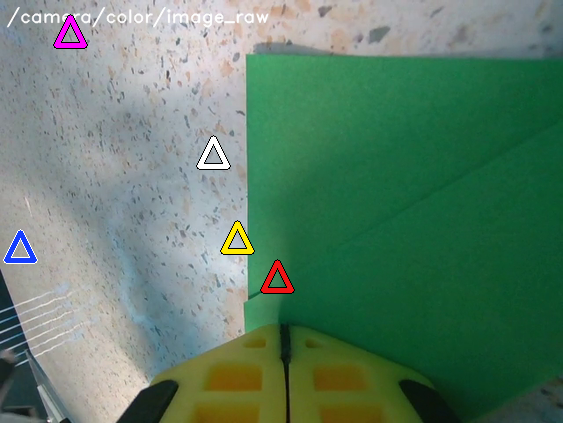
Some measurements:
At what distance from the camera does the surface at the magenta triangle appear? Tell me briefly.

I'd say 0.133 m.

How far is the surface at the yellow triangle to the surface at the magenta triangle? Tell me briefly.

It's about 0.111 m.

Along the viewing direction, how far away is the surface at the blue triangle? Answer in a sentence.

The surface at the blue triangle sits about 0.349 m away.

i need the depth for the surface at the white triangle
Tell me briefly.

Roughly 0.094 m.

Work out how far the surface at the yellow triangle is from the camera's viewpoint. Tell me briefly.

It's about 0.097 m away.

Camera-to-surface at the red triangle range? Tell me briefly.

It's about 0.086 m away.

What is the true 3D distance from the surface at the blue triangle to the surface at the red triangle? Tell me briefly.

0.375 m

